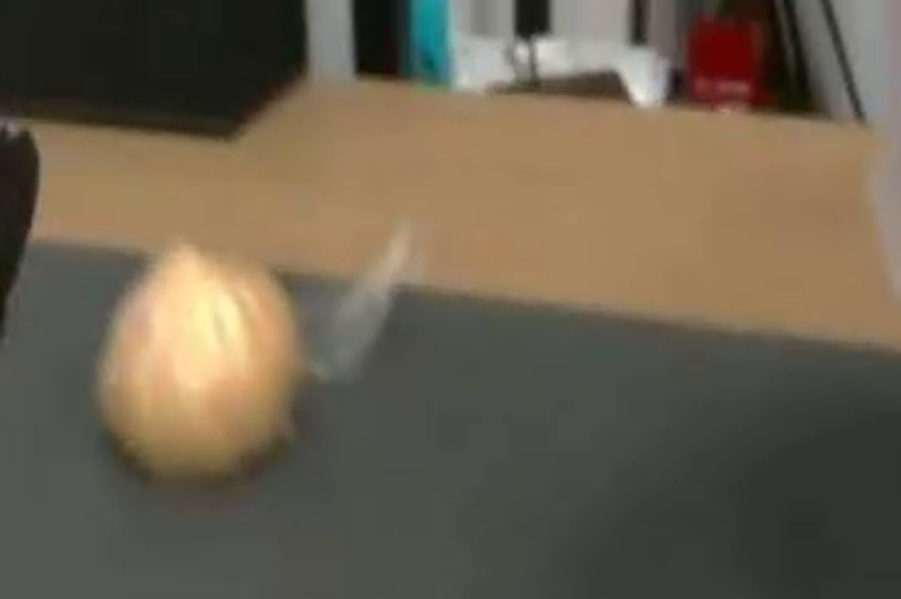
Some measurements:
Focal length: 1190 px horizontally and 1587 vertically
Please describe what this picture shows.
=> The picture shows a slightly blurred view of a round, yellowish-brown object resembling an onion on a dark grey mat, with a translucent whitish item beside it, a wooden surface behind, and assorted items in the background.
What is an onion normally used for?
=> An onion is normally used as an ingredient in cooking.
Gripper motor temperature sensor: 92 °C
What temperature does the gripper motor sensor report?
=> The gripper motor sensor reports a temperature of 92 °C.
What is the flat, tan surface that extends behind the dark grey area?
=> It appears to be a wooden tabletop.
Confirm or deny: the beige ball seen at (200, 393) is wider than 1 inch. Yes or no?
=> Yes.
